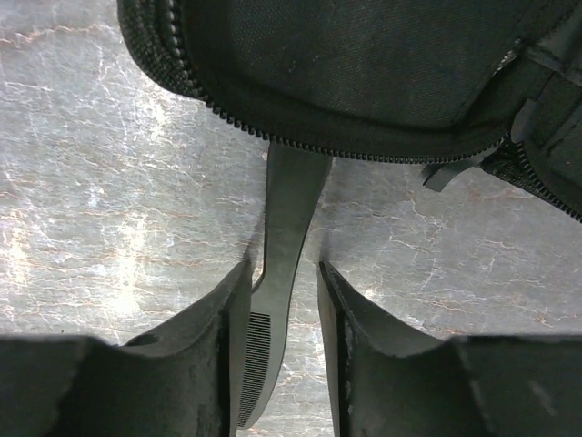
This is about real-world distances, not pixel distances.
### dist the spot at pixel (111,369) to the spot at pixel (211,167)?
3.7 inches

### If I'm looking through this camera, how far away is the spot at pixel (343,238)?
5.6 inches

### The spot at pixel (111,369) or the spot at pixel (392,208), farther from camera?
the spot at pixel (392,208)

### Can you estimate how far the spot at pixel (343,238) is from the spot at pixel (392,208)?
0.9 inches

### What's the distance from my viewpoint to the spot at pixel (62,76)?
4.3 inches

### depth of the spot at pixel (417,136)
3.7 inches

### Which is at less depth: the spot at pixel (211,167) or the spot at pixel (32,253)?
the spot at pixel (211,167)

